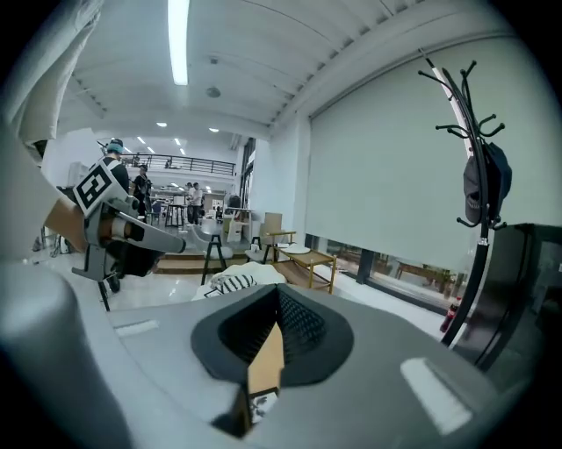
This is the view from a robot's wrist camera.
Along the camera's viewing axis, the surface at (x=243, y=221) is 121.1 in out.
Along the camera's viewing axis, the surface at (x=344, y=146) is 53.2 in out.
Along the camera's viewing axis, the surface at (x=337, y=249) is 63.0 in out.
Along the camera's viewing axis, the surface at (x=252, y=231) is 118.4 in out.
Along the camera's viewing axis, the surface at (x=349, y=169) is 51.2 in out.
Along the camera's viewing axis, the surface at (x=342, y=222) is 54.3 in out.
